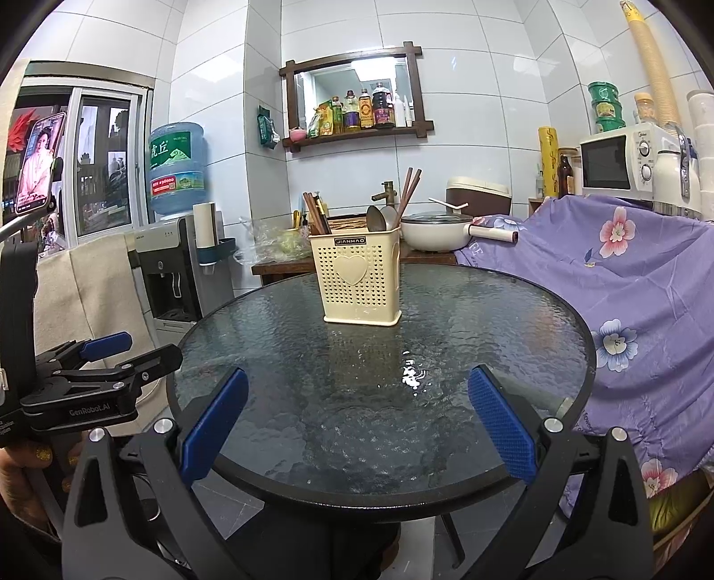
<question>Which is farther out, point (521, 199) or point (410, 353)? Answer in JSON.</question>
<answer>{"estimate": "point (521, 199)"}</answer>
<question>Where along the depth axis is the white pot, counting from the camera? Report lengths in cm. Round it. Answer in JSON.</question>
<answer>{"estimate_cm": 91}</answer>
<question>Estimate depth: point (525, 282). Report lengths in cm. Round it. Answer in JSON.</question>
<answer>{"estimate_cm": 59}</answer>
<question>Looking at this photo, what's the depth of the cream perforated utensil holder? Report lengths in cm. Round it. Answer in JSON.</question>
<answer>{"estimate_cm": 44}</answer>
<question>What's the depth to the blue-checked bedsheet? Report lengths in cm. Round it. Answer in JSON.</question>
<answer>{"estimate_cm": null}</answer>
